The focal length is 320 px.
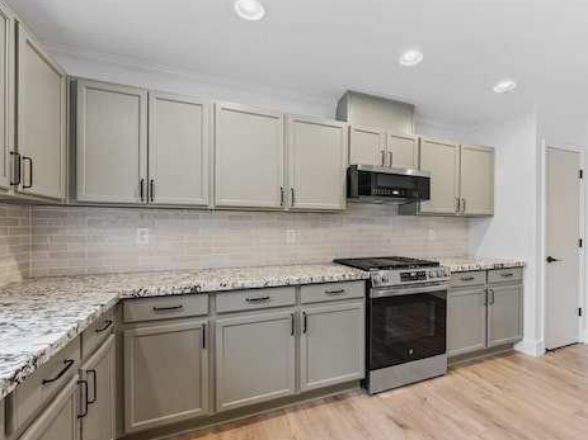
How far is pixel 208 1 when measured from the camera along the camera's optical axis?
1.87 metres

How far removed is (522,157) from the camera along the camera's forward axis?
3171 millimetres

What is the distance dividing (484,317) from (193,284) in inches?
105

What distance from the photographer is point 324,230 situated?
305 centimetres

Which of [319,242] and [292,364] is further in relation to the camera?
[319,242]

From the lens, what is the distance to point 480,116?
3.37 m

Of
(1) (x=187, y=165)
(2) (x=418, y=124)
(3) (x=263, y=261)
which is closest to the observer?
(1) (x=187, y=165)

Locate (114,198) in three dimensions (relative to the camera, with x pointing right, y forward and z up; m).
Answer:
(-1.14, 2.20, 0.13)

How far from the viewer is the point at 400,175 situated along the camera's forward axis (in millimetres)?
2787

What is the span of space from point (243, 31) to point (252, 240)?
152 centimetres

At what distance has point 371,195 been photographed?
2.68m

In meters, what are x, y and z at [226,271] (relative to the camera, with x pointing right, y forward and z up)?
(-0.50, 2.50, -0.40)

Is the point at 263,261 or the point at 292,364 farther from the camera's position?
the point at 263,261

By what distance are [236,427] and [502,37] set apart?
303 cm

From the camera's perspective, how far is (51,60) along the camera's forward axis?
6.32 ft

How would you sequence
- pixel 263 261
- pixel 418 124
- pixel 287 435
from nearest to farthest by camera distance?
1. pixel 287 435
2. pixel 263 261
3. pixel 418 124

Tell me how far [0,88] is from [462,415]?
3.13 meters

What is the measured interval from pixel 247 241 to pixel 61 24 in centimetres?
181

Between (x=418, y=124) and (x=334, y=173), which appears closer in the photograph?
(x=334, y=173)

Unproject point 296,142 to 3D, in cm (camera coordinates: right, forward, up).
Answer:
(3, 262, 61)

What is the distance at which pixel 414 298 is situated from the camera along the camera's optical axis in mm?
2549

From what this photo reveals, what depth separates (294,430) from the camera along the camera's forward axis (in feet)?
6.68

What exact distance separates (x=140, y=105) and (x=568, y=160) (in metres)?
4.07
